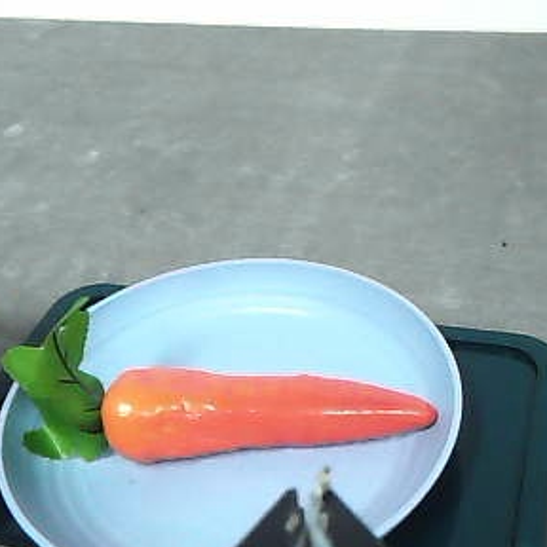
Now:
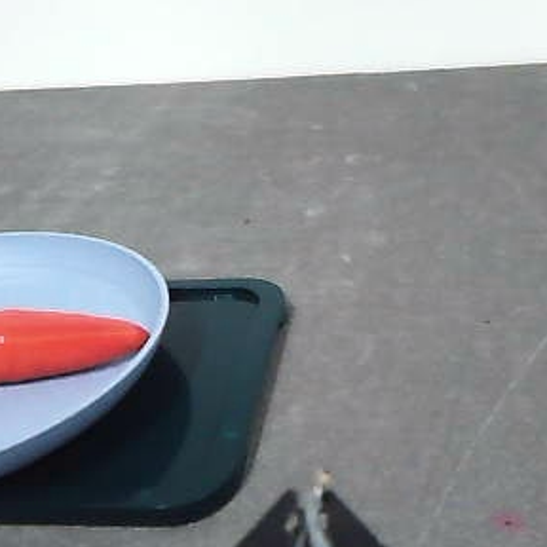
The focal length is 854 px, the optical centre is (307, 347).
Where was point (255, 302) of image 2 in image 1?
[533, 370]
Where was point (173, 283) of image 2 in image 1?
[442, 329]
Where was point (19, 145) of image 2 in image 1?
[253, 107]
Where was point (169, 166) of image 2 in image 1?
[413, 154]
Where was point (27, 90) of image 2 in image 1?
[249, 27]
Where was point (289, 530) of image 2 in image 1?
on the gripper
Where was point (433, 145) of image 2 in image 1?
out of view
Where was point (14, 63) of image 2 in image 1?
out of view
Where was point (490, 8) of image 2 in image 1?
out of view
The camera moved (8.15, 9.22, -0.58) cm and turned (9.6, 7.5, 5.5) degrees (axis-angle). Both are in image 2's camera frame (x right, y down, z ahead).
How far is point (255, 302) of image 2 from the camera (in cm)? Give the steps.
Match in image 1: (533, 370)
Lens distortion: small
With the camera's turn undone = (533, 370) rotated by (-9.6, -7.5, -5.5) degrees = (427, 496)
Parallax in y = 496 - 302 = 194 px
Pixels from centre = 496 - 347 = 149 px
Depth = (focal length · move down - pixels from centre · move ahead) / parallax = (854 · 9.22 - 149 · (-0.58)) / 194 = (7873.88 - (-86.42)) / 194 = 7960.3 / 194 = 41.0 cm
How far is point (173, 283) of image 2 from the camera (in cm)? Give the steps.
Match in image 1: (442, 329)
Lens distortion: small
With the camera's turn undone = (442, 329) rotated by (-9.6, -7.5, -5.5) degrees = (334, 465)
Parallax in y = 465 - 283 = 182 px
Pixels from centre = 465 - 347 = 118 px
Depth = (focal length · move down - pixels from centre · move ahead) / parallax = (854 · 9.22 - 118 · (-0.58)) / 182 = (7873.88 - (-68.44)) / 182 = 7942.32 / 182 = 43.6 cm
